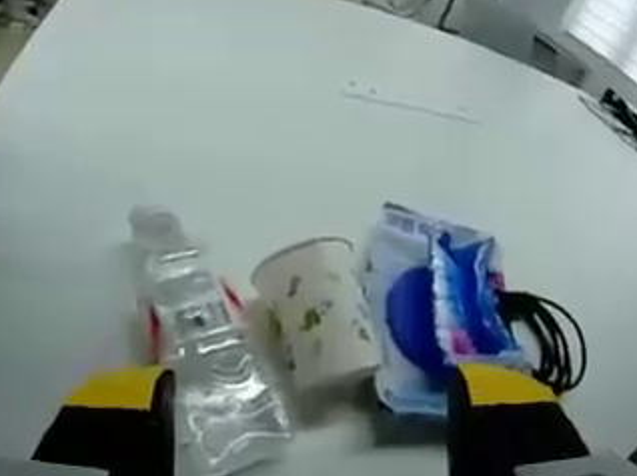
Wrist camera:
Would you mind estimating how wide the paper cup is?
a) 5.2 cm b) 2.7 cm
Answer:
a)
